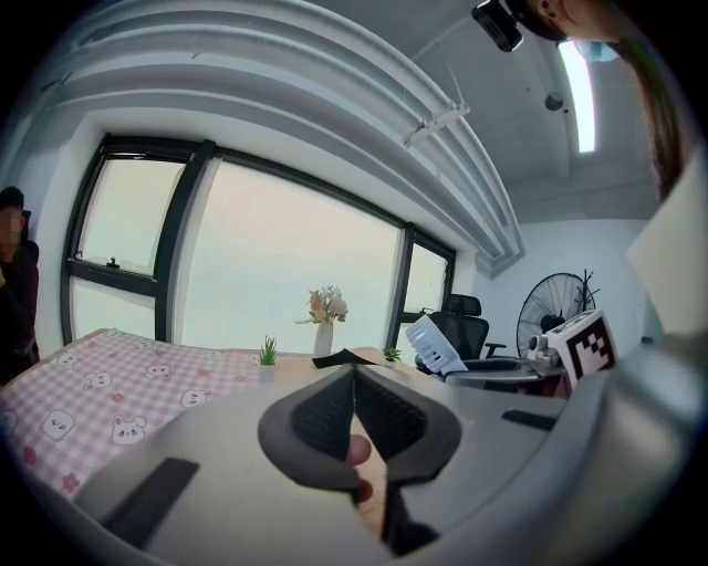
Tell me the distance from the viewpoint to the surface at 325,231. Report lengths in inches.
45.8
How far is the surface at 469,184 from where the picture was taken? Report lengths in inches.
39.6
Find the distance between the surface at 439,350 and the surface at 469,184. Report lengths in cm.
140.2
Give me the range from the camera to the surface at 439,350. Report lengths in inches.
7.0
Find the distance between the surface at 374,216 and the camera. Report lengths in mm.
1348
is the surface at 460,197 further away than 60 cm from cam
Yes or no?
Yes
